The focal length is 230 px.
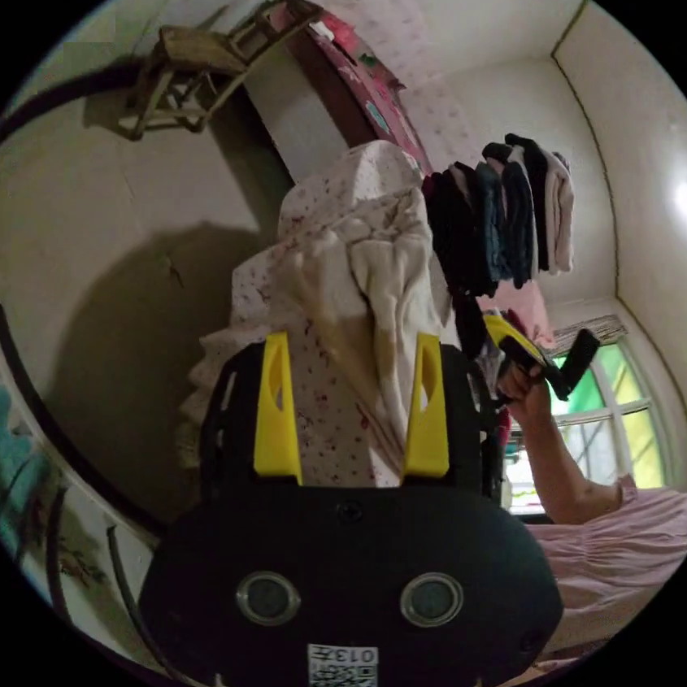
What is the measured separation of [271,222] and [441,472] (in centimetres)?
137.3

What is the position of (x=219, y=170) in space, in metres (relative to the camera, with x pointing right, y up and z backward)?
(-0.672, 0.910, -0.907)

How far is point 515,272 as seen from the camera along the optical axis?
56.5 centimetres

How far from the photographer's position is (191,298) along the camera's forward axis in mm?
813

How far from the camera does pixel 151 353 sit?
0.675 metres

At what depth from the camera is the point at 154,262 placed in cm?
69.5

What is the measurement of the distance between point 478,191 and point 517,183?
0.356 ft

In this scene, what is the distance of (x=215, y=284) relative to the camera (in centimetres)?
89.6

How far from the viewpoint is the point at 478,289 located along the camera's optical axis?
2.194 ft

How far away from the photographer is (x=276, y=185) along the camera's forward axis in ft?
3.865

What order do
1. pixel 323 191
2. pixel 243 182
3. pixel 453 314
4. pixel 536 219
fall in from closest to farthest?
pixel 323 191 → pixel 536 219 → pixel 453 314 → pixel 243 182

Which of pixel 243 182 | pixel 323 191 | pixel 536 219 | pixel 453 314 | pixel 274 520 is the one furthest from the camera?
pixel 243 182

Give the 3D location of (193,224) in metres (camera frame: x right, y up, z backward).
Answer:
(-0.682, 0.526, -0.825)

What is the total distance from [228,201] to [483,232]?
45.29 inches

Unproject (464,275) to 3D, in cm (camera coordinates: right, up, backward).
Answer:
(38.0, 21.4, -63.9)

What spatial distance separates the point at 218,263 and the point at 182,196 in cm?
38.8

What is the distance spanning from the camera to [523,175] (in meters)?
0.342

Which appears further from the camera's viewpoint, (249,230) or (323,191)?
(249,230)

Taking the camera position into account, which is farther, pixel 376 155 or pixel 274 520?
pixel 376 155

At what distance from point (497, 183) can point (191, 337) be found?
3.735 ft

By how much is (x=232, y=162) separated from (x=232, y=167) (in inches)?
1.75

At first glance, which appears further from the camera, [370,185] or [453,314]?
[453,314]

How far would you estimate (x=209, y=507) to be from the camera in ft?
0.152
